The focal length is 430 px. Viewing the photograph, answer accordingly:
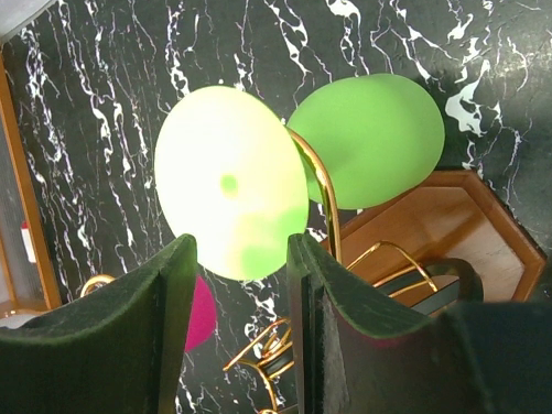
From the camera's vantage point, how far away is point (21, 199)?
29.49 inches

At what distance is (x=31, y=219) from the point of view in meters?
0.757

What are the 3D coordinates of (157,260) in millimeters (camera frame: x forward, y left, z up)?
(114, 31, -14)

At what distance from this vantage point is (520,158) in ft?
1.106

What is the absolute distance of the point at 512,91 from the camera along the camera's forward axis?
1.078 ft

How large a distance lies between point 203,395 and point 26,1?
0.637 metres

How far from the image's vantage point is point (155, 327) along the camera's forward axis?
0.088m

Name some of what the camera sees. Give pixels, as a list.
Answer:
- green glass (369, 139)

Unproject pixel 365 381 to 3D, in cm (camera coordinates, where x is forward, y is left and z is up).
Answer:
(5.5, -1.1, -2.2)

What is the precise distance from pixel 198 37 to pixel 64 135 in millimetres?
321

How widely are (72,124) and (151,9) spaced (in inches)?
9.65

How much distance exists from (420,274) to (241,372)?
0.313 metres

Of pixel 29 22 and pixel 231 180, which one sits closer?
pixel 231 180

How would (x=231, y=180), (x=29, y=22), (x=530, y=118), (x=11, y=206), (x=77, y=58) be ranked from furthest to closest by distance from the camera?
(x=11, y=206), (x=29, y=22), (x=77, y=58), (x=530, y=118), (x=231, y=180)

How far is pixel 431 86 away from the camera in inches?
14.13

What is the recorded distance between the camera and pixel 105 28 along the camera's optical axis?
0.558 m

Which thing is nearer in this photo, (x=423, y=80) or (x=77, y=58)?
(x=423, y=80)

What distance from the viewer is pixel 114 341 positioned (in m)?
0.064
